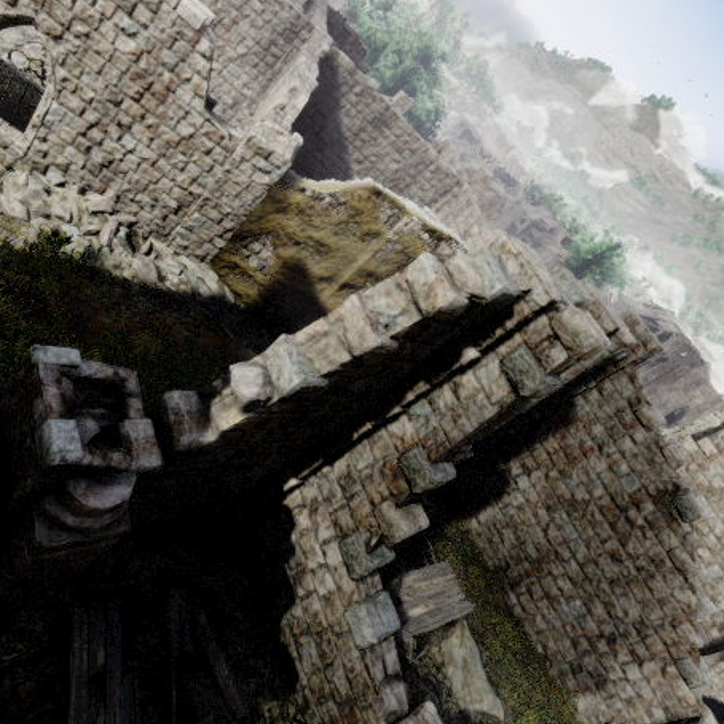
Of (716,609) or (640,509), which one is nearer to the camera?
(640,509)

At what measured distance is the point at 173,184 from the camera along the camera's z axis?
14032 millimetres

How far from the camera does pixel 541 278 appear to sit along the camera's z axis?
747 cm

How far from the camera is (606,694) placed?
15111 millimetres

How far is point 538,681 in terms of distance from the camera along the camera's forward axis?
15.4 meters

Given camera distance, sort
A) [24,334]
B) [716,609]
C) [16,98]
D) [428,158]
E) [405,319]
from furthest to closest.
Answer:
[428,158] → [716,609] → [16,98] → [24,334] → [405,319]

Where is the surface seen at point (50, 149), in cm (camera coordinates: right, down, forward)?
(-823, -566, 1331)

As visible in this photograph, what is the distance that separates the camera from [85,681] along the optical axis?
24.8ft

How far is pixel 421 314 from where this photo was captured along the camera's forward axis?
6.54 m

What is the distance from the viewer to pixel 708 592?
17510 mm

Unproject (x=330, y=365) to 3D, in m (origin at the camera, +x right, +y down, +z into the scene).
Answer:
(-0.40, 0.03, 6.70)

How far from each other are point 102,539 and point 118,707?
340 cm

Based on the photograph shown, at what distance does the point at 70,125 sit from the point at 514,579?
60.5ft

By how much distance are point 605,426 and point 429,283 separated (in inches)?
455

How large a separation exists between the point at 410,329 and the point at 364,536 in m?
4.32

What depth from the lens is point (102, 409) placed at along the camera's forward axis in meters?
6.06

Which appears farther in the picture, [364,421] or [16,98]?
[16,98]

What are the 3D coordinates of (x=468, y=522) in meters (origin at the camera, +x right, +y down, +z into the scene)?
(3.68, 5.47, 17.88)

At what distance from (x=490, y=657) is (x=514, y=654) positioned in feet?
4.28

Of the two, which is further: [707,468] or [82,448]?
[707,468]

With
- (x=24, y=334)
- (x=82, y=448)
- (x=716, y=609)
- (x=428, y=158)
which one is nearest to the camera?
(x=82, y=448)

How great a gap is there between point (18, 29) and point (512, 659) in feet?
86.4

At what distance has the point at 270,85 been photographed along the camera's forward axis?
20677mm
